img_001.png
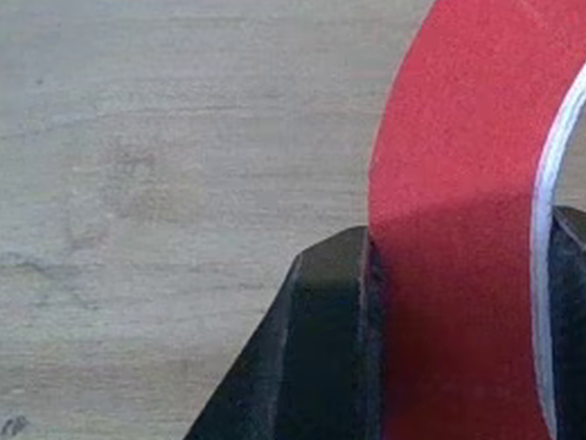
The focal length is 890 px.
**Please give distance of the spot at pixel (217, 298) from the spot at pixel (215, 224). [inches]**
around 0.5in

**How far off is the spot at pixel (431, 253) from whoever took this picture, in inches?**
around 3.6in

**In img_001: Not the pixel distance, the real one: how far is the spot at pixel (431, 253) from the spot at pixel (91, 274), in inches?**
around 2.8in

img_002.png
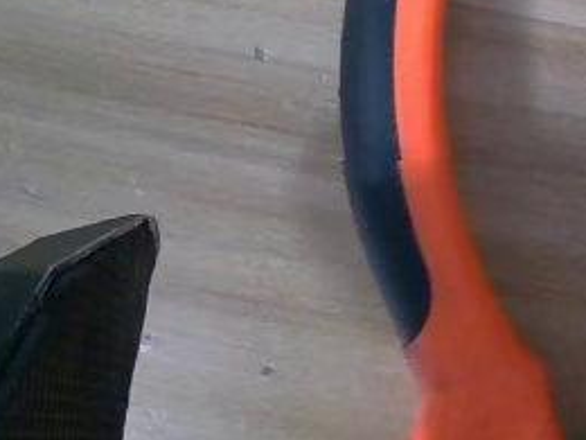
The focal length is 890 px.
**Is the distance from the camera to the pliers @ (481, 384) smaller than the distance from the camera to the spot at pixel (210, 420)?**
yes

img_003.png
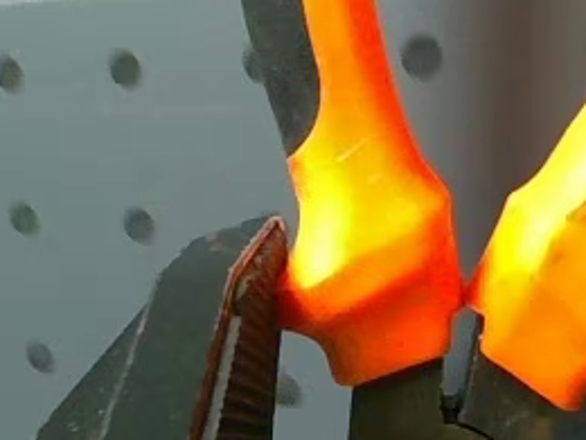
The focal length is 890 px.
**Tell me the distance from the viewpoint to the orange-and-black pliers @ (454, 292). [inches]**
around 3.5in

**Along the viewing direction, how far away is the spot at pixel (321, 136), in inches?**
around 3.4in

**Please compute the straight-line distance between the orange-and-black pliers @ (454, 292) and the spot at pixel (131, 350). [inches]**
around 1.3in

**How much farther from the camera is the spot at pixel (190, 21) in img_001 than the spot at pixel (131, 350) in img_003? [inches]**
2.9in

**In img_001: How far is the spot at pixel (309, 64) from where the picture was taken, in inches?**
around 5.7in

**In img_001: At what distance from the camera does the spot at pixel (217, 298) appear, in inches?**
around 5.6in

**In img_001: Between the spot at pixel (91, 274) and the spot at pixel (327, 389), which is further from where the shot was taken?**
the spot at pixel (91, 274)

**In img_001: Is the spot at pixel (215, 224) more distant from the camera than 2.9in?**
yes

